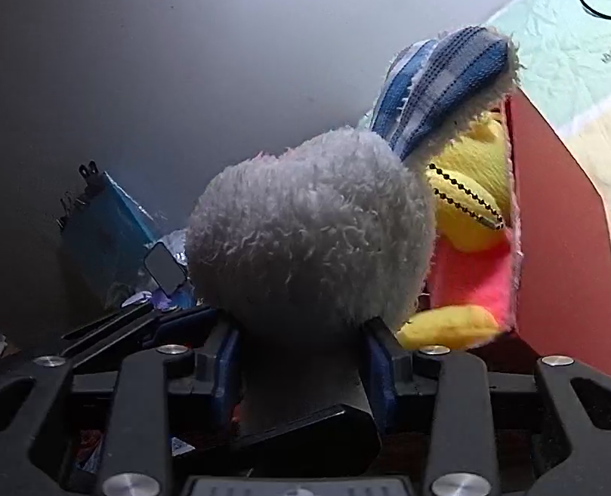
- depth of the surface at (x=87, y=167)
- In this image, the depth of the surface at (x=87, y=167) is roughly 1.022 meters.
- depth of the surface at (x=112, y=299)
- In this image, the depth of the surface at (x=112, y=299) is roughly 1.134 meters.
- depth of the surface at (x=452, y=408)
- In this image, the depth of the surface at (x=452, y=408) is roughly 0.079 meters.
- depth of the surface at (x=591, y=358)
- In this image, the depth of the surface at (x=591, y=358) is roughly 0.254 meters.
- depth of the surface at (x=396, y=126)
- In this image, the depth of the surface at (x=396, y=126) is roughly 0.143 meters.
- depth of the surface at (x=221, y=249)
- In this image, the depth of the surface at (x=221, y=249) is roughly 0.127 meters.
